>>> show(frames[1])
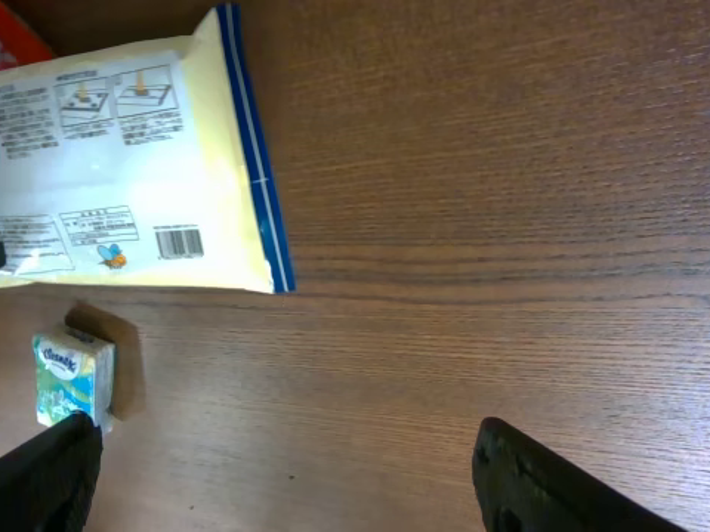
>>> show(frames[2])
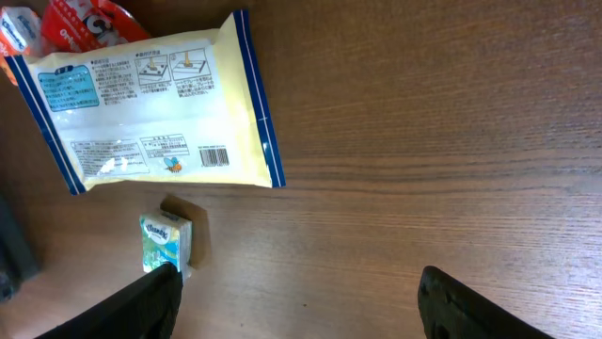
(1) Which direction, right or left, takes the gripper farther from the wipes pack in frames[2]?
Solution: Right
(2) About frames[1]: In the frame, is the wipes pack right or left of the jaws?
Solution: Left
